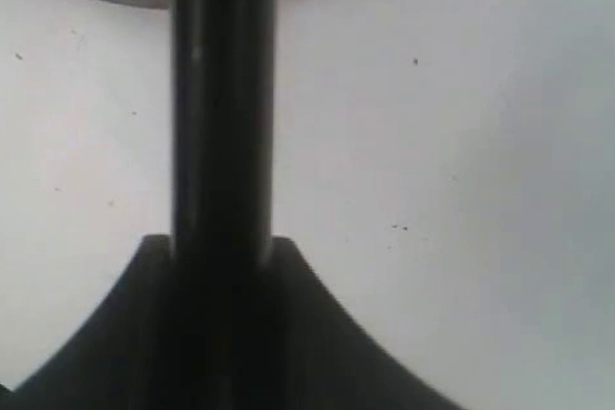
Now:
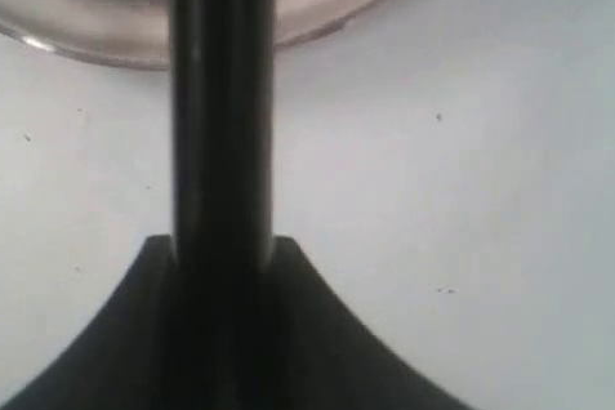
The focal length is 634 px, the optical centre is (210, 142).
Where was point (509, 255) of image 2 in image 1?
[460, 200]
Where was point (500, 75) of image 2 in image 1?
[469, 32]
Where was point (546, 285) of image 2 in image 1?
[489, 230]
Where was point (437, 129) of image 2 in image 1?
[407, 79]
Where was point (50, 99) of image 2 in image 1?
[42, 23]
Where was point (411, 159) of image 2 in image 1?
[381, 105]
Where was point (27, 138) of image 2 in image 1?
[16, 60]
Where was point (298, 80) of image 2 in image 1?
[283, 23]
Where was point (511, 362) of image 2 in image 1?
[451, 299]
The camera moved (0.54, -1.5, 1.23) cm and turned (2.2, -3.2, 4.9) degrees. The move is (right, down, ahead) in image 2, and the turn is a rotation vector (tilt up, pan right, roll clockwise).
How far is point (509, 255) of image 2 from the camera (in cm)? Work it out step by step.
Same point in image 1: (460, 200)
Lens distortion: small
Without the rotation = (460, 200) rotated by (-2.2, 3.2, -4.9) degrees = (508, 203)
Shift in y = 203 - 255 = -52 px
Pixels from centre = 203 - 142 = 61 px
Depth = (focal length * move down - pixels from centre * move ahead) / shift = (634 * (-1.5) - 61 * 1.23) / (-52) = (-951 - 75.03) / (-52) = -1026.03 / (-52) = 19.7 cm
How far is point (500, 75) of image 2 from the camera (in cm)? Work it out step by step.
Same point in image 1: (469, 32)
Lens distortion: small
Without the rotation = (469, 32) rotated by (-2.2, 3.2, -4.9) degrees = (500, 31)
Shift in y = 31 - 75 = -44 px
Pixels from centre = 31 - 142 = -111 px
Depth = (focal length * move down - pixels from centre * move ahead) / shift = (634 * (-1.5) - (-111) * 1.23) / (-44) = (-951 - (-136.53)) / (-44) = -814.47 / (-44) = 18.5 cm
